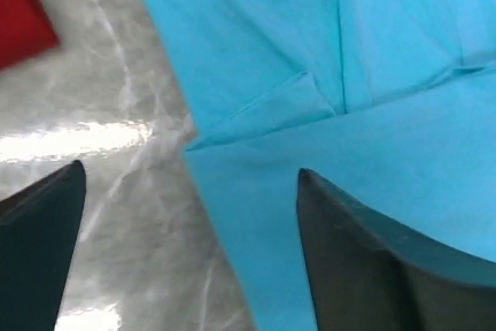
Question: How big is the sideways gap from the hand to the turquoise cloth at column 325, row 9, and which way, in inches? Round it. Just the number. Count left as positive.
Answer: -3

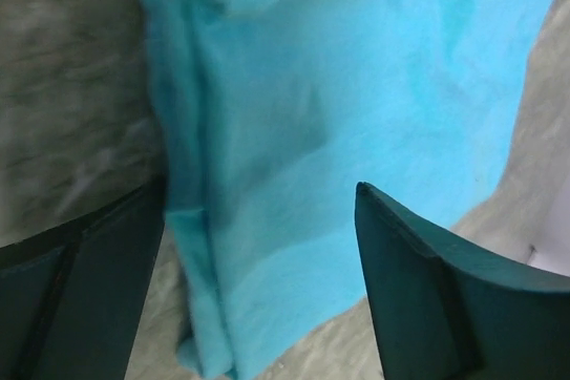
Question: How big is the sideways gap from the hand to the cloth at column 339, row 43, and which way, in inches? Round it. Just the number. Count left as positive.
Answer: -1

